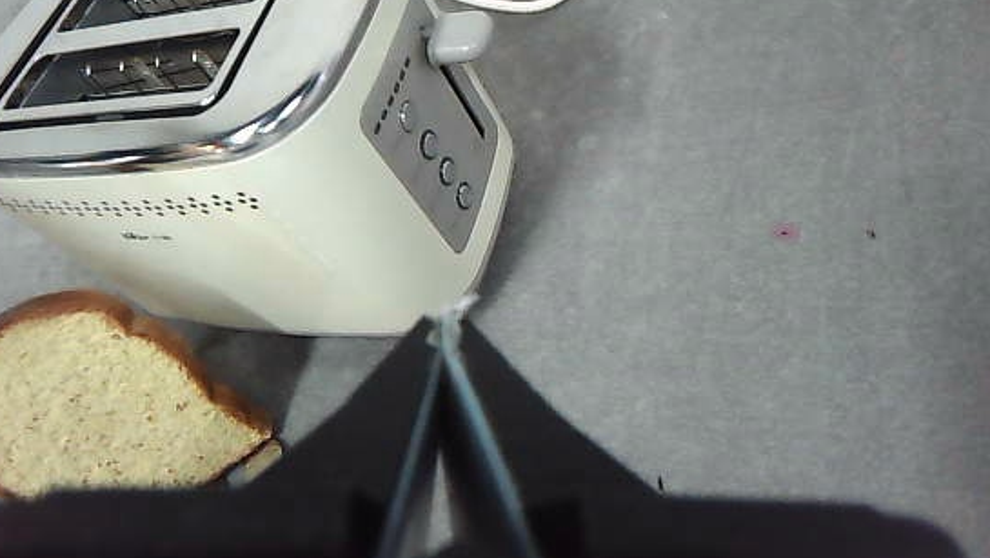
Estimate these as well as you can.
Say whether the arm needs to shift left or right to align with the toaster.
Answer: left
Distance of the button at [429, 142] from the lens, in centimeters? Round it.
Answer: 38cm
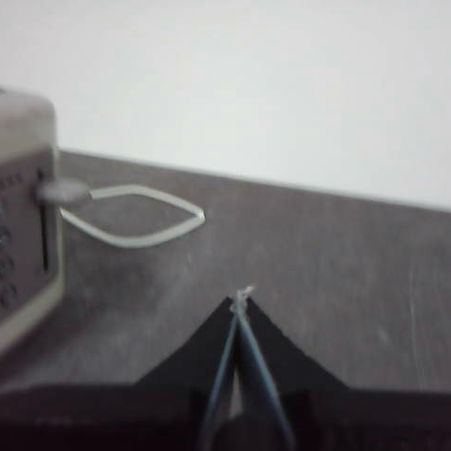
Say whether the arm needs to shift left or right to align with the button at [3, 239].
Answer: left
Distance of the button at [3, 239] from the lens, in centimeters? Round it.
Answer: 26cm
